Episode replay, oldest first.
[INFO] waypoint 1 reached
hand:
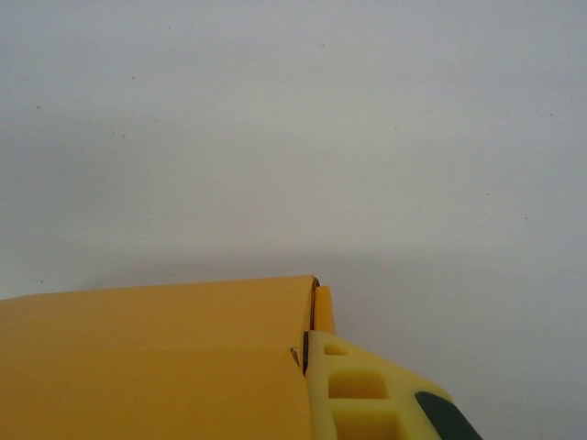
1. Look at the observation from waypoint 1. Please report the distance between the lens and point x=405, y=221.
around 20.0 cm
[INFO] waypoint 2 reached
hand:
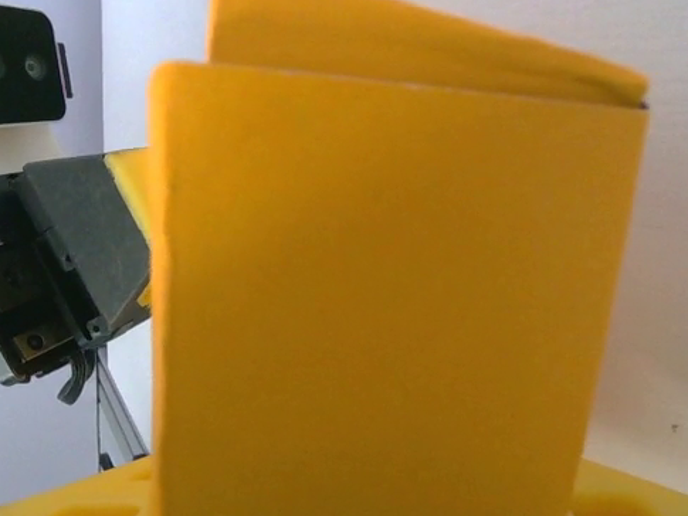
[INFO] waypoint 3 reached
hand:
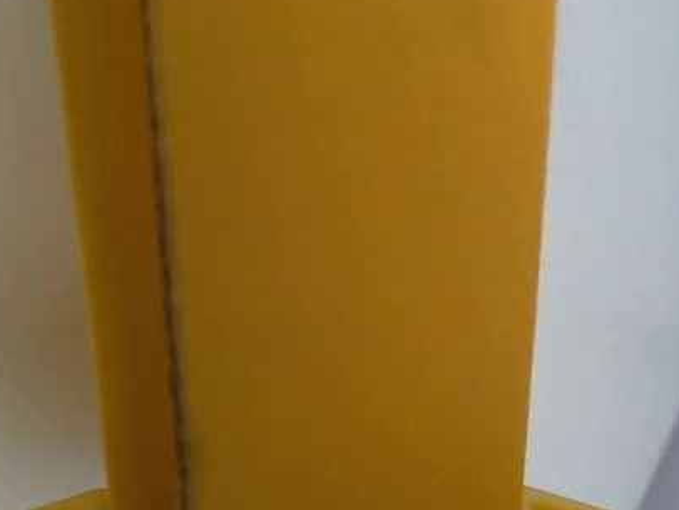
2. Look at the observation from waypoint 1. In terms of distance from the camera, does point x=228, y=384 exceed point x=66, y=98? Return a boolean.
false
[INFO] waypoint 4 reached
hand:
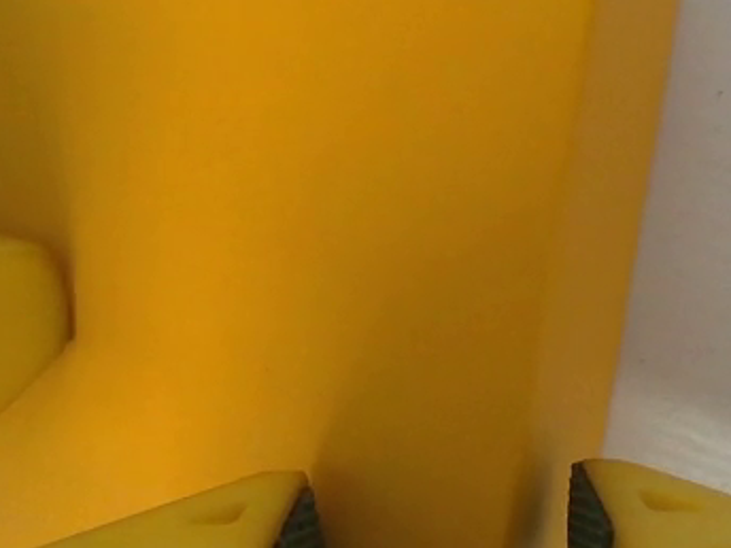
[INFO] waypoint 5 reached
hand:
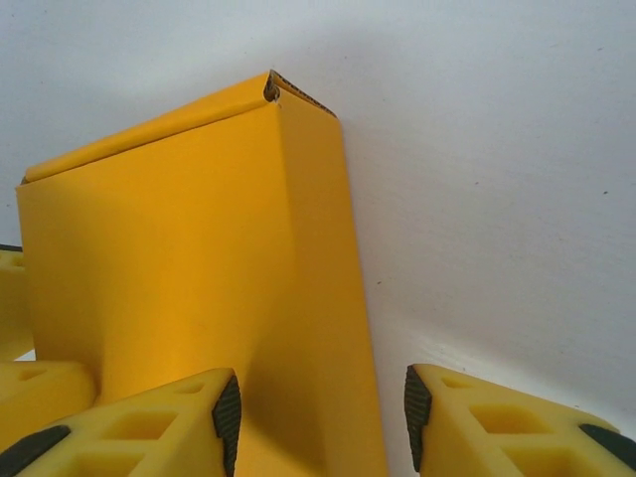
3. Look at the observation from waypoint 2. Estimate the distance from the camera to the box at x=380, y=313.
around 5.2 cm
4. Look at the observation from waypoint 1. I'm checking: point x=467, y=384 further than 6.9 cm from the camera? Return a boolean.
true
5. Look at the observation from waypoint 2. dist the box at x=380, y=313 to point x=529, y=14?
around 11.2 cm
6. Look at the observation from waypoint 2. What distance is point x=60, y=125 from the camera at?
around 53.4 cm
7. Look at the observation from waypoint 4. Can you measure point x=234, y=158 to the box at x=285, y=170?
around 0.8 cm
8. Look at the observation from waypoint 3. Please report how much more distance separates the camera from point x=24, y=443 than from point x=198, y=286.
around 7.9 cm
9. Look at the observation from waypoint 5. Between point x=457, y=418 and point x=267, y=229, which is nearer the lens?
point x=457, y=418
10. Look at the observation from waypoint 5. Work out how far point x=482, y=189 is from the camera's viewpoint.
around 10.9 cm
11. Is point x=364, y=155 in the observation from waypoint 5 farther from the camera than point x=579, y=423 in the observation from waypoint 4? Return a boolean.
true
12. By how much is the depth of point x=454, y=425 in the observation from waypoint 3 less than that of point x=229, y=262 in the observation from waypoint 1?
13.5 cm
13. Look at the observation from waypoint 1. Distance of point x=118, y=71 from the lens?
around 31.3 cm
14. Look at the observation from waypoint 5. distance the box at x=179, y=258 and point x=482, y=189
around 8.8 cm
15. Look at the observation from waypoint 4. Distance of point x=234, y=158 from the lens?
around 9.6 cm
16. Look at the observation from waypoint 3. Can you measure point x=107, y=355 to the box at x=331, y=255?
around 2.2 cm
